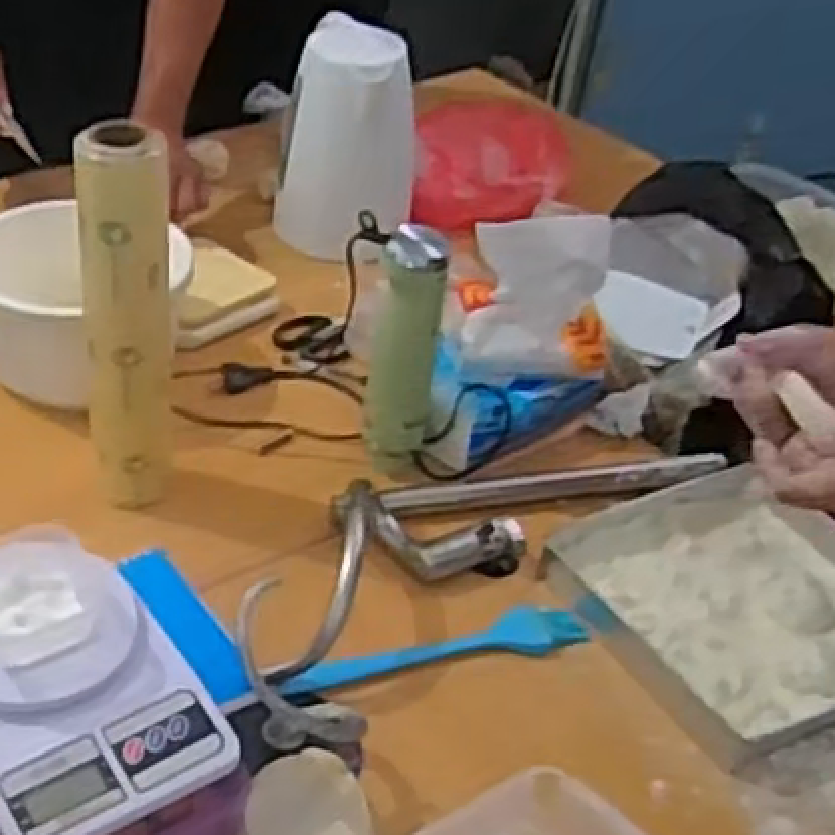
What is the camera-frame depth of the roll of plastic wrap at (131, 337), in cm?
95.9
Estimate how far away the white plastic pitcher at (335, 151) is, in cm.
134.7
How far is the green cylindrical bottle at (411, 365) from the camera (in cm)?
102.8
